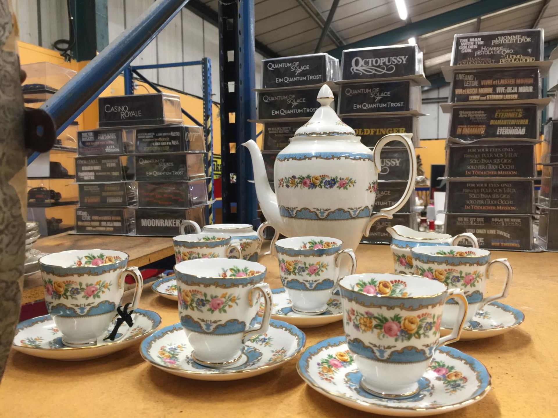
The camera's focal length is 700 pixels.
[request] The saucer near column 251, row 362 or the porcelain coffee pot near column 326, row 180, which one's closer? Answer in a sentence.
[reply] From the camera's viewpoint, the closer of the porcelain coffee pot near column 326, row 180 and the saucer near column 251, row 362 is the saucer.
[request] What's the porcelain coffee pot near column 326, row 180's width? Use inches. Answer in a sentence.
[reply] The real width of the porcelain coffee pot near column 326, row 180 is roughly 6.8 in.
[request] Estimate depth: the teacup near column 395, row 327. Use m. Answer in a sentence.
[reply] From the viewpoint of this photo, the teacup near column 395, row 327 is 0.494 m away.
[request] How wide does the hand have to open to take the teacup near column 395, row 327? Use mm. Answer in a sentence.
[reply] Measured across, the teacup near column 395, row 327 comes to 83 mm.
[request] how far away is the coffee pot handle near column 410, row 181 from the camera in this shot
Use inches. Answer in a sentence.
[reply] The distance between the lens and the coffee pot handle near column 410, row 181 is 30.5 in.
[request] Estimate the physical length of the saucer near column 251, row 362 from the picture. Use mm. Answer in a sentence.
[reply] The object referred to as the saucer near column 251, row 362 is roughly 128 mm long.
